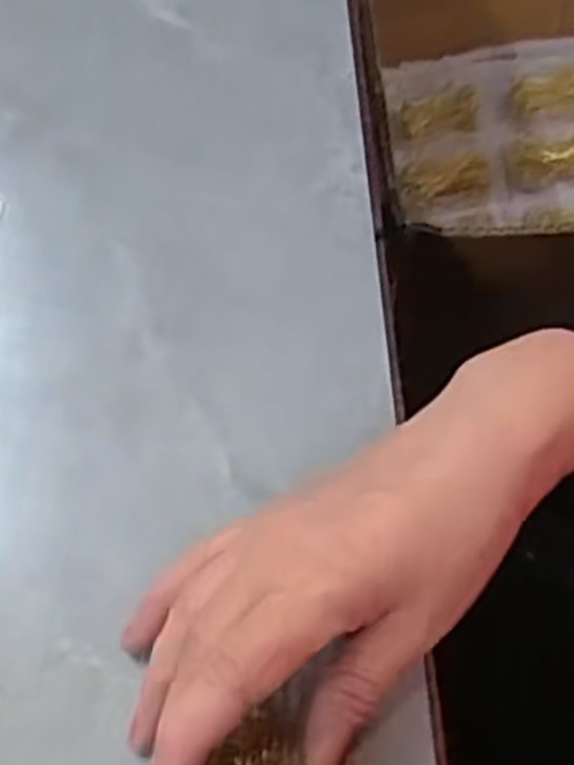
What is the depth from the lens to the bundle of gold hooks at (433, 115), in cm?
84.1
